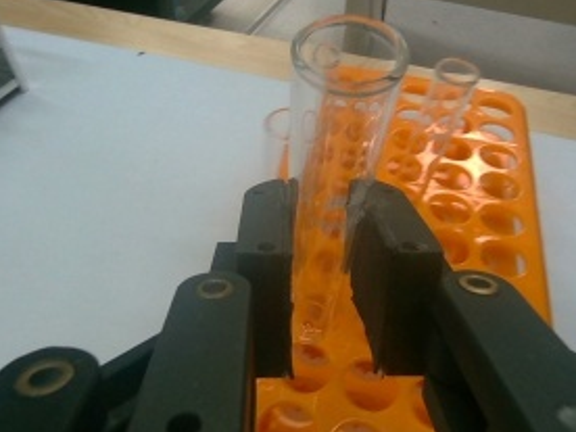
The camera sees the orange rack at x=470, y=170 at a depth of 8.7 in.
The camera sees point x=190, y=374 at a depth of 2.2 in.
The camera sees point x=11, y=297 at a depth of 8.8 in.
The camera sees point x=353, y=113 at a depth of 2.6 in.
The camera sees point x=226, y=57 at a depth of 16.8 in.
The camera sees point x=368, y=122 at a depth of 2.7 in.
